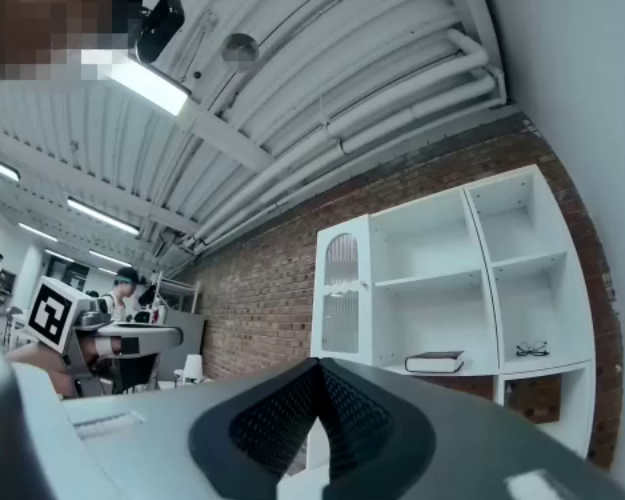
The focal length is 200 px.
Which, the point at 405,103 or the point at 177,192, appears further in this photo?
the point at 177,192

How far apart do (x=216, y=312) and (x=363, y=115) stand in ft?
8.217

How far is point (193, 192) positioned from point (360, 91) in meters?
2.215

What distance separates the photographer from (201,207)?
8.662 feet

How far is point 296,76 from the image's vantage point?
1139 millimetres

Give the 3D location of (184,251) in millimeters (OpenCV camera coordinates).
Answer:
(-2356, 1, 3408)

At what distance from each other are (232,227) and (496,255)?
2.357 meters

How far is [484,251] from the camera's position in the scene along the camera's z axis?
51.4cm

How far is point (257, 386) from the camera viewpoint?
0.216 feet

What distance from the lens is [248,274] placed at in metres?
2.065

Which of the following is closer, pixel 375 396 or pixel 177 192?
pixel 375 396

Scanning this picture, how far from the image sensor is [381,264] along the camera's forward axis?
855 millimetres

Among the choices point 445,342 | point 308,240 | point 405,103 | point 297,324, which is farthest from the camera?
point 308,240

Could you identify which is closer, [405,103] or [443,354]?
[443,354]

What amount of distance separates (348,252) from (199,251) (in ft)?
9.633

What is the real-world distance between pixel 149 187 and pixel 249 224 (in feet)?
5.146

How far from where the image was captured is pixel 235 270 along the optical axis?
7.600 ft

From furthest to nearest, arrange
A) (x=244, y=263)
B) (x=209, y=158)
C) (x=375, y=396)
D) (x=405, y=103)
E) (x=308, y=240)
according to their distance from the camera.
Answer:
(x=244, y=263) > (x=209, y=158) > (x=308, y=240) > (x=405, y=103) > (x=375, y=396)

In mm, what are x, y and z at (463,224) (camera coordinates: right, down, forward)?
(676, -124, 775)

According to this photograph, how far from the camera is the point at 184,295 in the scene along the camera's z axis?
3.109 metres

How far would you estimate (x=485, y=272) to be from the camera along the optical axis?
0.491m

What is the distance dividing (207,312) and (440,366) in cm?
282.3

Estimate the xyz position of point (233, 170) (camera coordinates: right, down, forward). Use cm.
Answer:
(-81.4, -83.0, 197.0)
